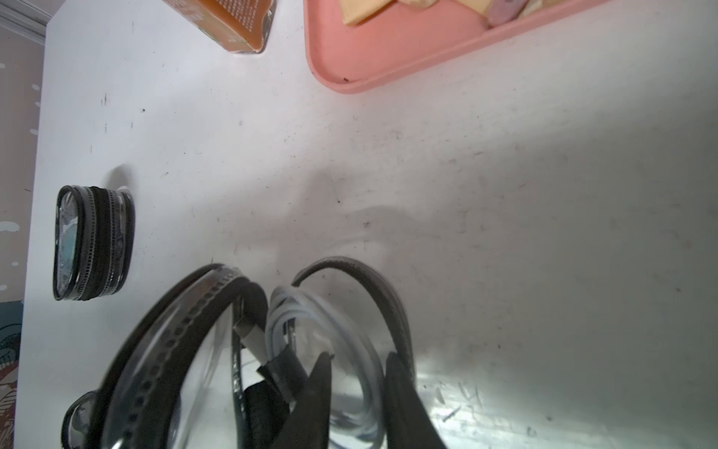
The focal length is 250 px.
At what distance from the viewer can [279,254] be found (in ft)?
0.562

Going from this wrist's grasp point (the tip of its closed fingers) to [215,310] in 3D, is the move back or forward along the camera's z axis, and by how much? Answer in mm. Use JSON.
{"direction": "back", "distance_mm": 20}

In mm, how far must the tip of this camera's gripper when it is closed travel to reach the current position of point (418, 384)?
51

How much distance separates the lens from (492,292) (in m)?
0.116

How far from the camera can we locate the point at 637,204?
0.319ft

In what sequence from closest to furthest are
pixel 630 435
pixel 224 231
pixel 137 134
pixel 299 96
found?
pixel 630 435 → pixel 299 96 → pixel 224 231 → pixel 137 134

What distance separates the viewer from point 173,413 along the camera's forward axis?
63 millimetres

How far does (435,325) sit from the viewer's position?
0.412 ft

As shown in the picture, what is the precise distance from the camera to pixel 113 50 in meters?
0.312

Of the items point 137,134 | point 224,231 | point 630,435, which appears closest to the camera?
point 630,435

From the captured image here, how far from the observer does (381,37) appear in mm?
147

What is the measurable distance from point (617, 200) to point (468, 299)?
0.069 meters

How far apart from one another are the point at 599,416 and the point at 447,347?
2.26 inches

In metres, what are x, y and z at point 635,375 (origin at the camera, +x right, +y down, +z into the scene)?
(0.105, 0.054, 0.094)

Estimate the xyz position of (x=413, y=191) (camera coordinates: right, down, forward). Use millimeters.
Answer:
(30, -15, 135)

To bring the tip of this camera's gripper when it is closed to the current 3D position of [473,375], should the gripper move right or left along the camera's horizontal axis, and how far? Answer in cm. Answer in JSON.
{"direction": "right", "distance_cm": 5.4}

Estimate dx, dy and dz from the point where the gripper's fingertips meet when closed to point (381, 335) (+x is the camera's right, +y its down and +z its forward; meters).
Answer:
(0.013, 0.007, 0.042)

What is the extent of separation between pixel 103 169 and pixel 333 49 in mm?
319

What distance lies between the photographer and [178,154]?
0.762 ft

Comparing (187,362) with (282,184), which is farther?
(282,184)

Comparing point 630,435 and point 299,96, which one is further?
point 299,96

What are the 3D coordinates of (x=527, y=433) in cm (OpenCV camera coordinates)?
(7.3, 8.4, 10.7)

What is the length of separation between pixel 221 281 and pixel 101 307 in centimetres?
31.2

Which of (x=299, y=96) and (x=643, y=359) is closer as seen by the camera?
(x=643, y=359)

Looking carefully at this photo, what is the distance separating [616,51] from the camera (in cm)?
10.3

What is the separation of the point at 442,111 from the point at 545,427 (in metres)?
0.140

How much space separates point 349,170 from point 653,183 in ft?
0.432
